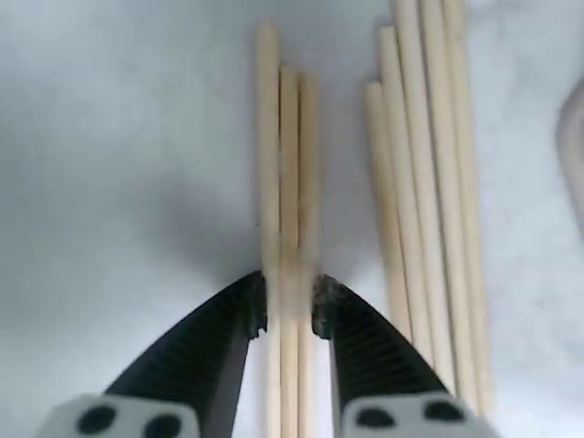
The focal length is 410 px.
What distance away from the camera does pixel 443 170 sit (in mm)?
129

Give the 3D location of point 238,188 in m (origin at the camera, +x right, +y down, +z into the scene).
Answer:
(-0.019, -0.010, 0.128)

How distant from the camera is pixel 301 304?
12.9 cm

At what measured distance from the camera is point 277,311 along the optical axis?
0.13 m

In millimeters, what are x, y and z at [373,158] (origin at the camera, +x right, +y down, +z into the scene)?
(23, -19, 128)

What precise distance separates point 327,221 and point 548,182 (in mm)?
73

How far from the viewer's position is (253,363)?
132 millimetres

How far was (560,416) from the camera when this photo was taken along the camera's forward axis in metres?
0.15

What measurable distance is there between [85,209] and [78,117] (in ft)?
0.09

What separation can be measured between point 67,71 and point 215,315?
7.9 centimetres

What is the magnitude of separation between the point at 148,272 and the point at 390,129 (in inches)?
3.44

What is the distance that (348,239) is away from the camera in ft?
0.44

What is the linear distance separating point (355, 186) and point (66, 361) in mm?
109

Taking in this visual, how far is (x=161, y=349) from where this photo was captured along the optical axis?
96 millimetres

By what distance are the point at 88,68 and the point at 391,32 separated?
8.6cm

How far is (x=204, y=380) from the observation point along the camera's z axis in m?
0.09

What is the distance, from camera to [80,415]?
0.07m

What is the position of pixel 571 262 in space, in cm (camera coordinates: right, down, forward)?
(9.2, 1.5, 14.1)
